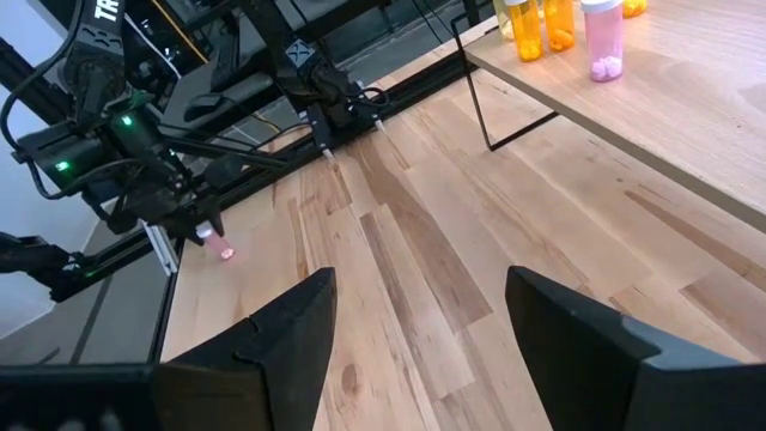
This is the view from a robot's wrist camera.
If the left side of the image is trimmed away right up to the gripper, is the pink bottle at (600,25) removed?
no
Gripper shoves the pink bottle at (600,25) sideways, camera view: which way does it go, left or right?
right
